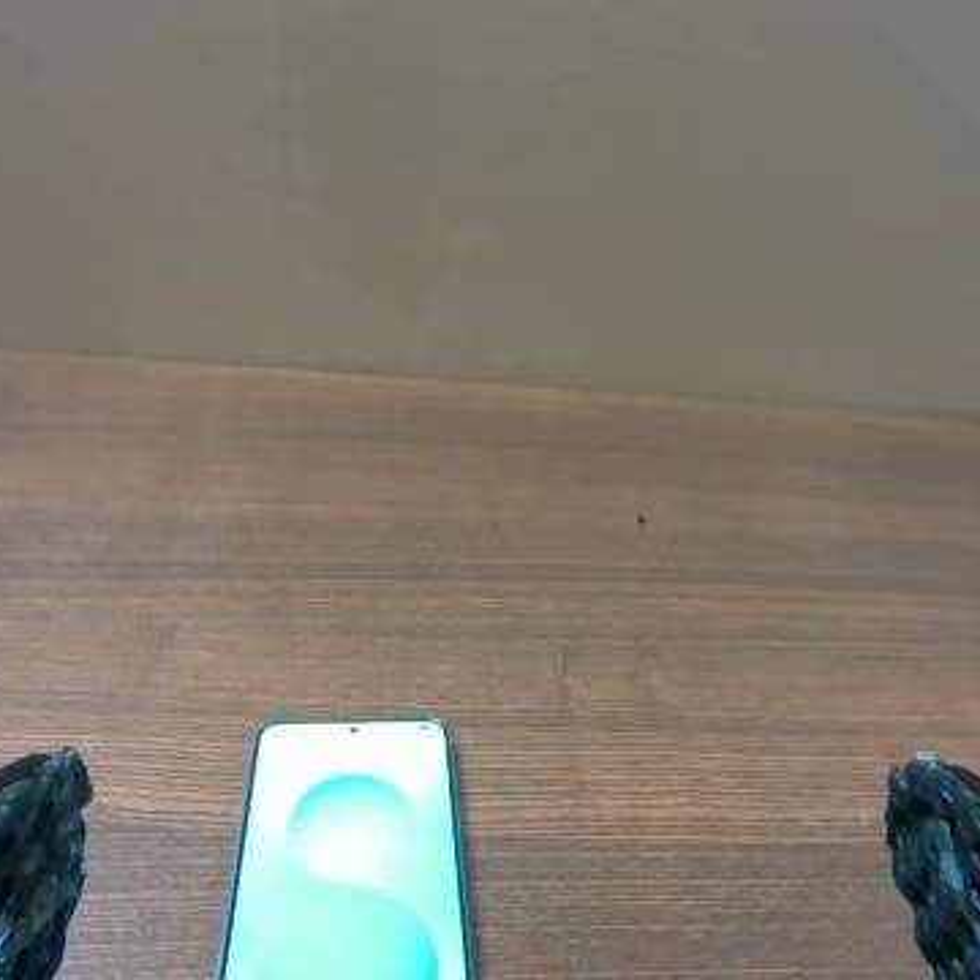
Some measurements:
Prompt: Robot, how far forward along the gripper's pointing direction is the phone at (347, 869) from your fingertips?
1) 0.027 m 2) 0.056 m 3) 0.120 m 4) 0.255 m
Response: 3) 0.120 m

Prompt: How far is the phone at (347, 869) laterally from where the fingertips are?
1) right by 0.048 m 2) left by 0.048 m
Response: 2) left by 0.048 m

